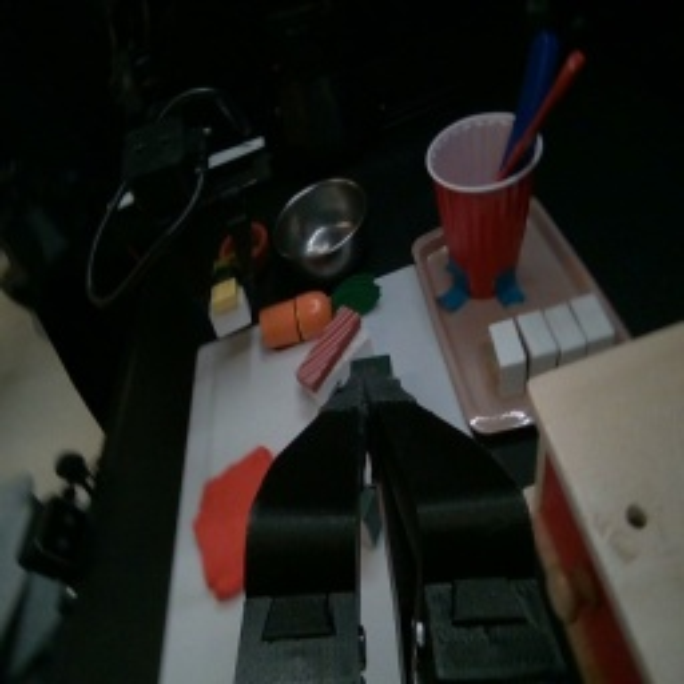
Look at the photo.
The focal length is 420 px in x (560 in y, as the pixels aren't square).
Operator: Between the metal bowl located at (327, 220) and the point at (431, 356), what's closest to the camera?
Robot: The point at (431, 356).
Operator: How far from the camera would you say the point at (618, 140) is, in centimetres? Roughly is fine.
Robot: 51 cm.
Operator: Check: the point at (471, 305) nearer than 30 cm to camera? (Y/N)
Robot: N.
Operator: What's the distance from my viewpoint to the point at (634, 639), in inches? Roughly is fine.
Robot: 7 in.
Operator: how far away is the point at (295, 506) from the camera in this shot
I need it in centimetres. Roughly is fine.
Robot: 8 cm.
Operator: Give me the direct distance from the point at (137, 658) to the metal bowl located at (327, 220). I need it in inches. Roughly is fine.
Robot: 16 in.
